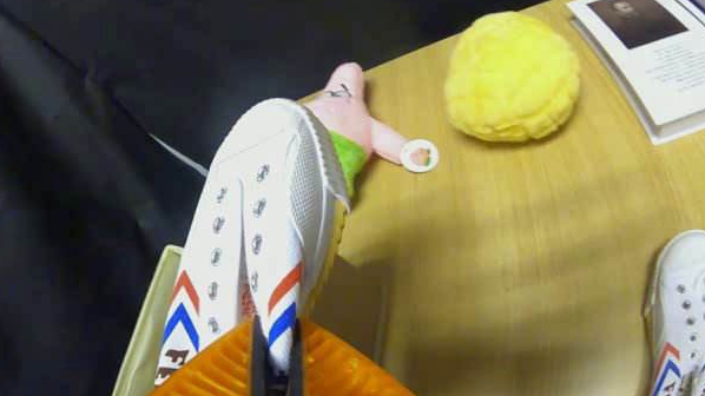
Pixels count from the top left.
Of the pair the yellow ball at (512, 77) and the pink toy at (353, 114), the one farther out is the pink toy.
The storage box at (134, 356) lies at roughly 33.7 centimeters from the camera.
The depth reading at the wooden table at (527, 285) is 33.1 centimeters.
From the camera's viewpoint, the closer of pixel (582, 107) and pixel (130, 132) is pixel (582, 107).
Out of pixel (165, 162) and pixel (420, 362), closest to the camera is pixel (420, 362).
